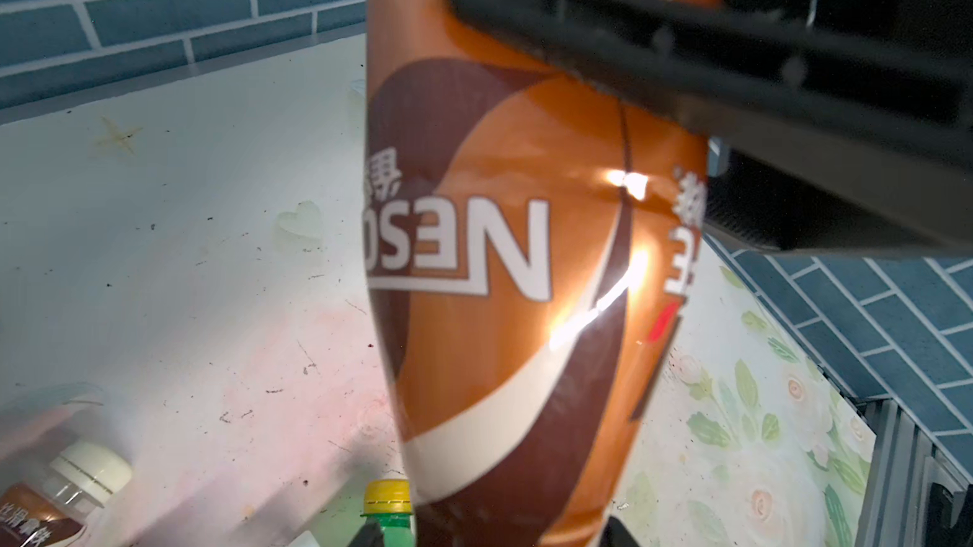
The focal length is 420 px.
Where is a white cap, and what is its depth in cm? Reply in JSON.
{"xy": [88, 464], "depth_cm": 20.8}
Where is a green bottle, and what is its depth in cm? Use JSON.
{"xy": [386, 497], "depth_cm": 24.0}
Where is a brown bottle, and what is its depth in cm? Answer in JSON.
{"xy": [18, 528], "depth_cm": 18.6}
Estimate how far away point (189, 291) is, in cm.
28.6
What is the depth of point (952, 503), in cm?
46.3
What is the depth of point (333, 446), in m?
0.281
